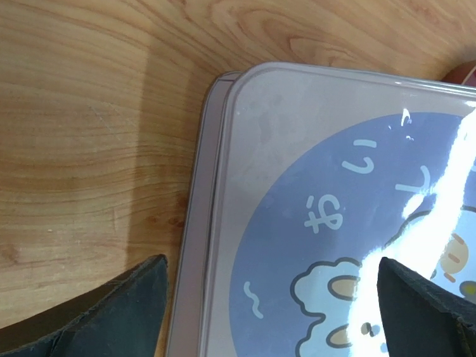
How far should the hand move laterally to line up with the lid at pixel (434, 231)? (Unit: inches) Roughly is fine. Around 3 in to the right.
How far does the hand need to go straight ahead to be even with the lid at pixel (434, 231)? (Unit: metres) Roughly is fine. Something like 0.03 m.
